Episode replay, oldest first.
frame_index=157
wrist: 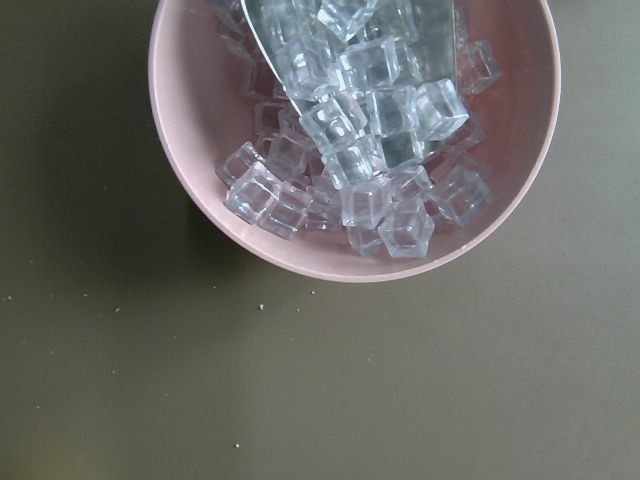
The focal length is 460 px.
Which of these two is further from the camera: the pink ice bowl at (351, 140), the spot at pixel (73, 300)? The spot at pixel (73, 300)
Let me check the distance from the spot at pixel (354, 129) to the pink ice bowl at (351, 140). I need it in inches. 0.2 in
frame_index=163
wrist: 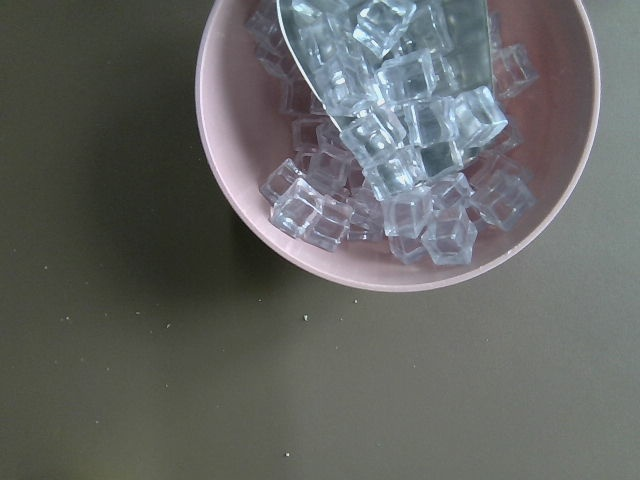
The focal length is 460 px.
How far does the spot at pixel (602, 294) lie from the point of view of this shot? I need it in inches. 12.7 in
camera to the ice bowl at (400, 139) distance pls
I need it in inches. 9.3 in
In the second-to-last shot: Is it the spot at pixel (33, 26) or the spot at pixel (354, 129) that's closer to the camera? The spot at pixel (354, 129)
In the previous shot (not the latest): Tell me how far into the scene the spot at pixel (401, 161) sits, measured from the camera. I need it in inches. 9.7 in
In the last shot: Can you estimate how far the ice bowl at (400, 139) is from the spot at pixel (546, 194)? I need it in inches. 3.2 in
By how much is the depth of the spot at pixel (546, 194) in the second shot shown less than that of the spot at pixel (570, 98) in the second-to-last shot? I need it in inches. 3.3 in
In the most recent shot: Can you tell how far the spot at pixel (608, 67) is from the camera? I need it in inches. 12.6 in
